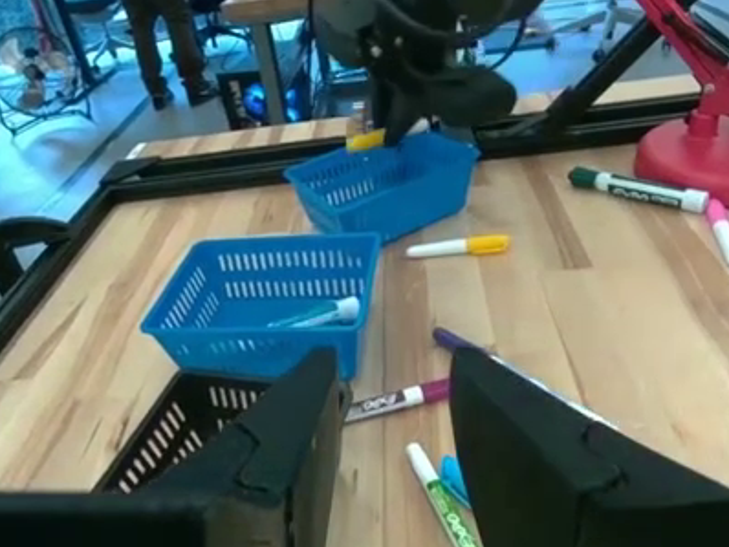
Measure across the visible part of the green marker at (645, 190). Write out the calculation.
Physical size ≈ 12.2 cm
Opposite edges: (568, 175), (708, 203)
Size in pixels = √((708 − 568)² + (203 − 175)²) = 143 px
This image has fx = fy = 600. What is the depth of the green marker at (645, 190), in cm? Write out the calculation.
Distance from the camera = focal length × physical size / size in pixels = 600 × 12.2 / 143 = 51.2 cm
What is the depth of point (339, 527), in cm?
31.6
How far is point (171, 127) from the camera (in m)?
3.622
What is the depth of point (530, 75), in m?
3.329
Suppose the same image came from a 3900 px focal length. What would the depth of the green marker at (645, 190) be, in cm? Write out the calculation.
Distance from the camera = focal length × physical size / size in pixels = 3900 × 12.2 / 143 = 332.7 cm
